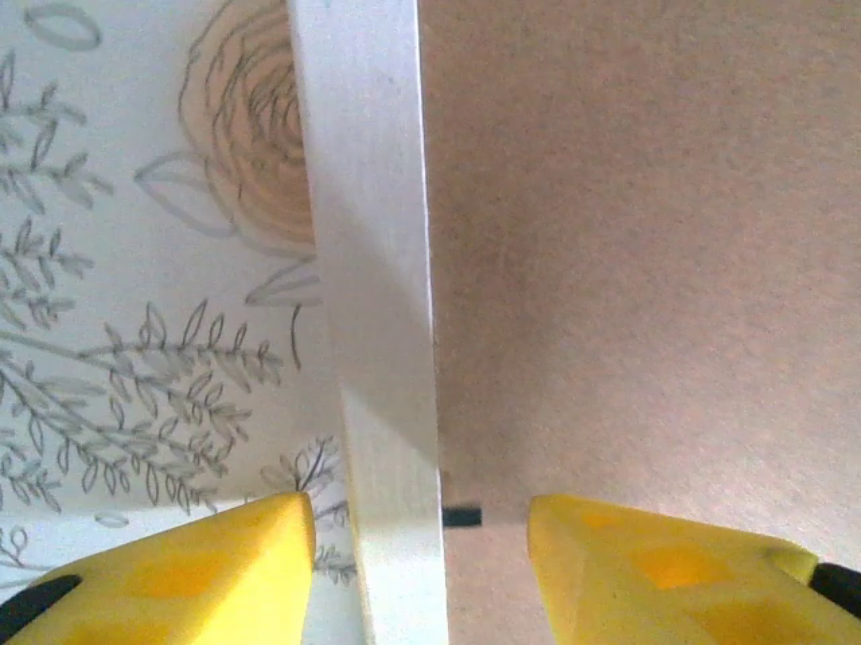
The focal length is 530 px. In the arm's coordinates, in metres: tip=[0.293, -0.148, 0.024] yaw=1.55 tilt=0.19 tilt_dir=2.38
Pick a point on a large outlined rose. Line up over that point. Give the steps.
Large outlined rose: at (237, 97)
Spot straight below the gripper: (442, 500)
Gap right in the image ≈ -0.029 m
Gap up in the image ≈ 0.069 m
Image right, in the arm's axes = (cos(yaw), sin(yaw)) = (cos(1.55), sin(1.55)) = (0.021, 1.000)
Image up, in the arm's axes = (-sin(yaw), cos(yaw)) = (-1.000, 0.021)
Move = gap right * image right + gap up * image up = -0.029 * (0.021, 1.000) + 0.069 * (-1.000, 0.021) = (-0.070, -0.028) m
Target = tip + move = (0.293, -0.148) + (-0.070, -0.028) = (0.223, -0.176) m
Distance to move = sqrt((-0.070)^2 + (-0.028)^2) = 0.075 m
Lined up before moving (within 0.02 m)? 0.075 >= 0.02, so no
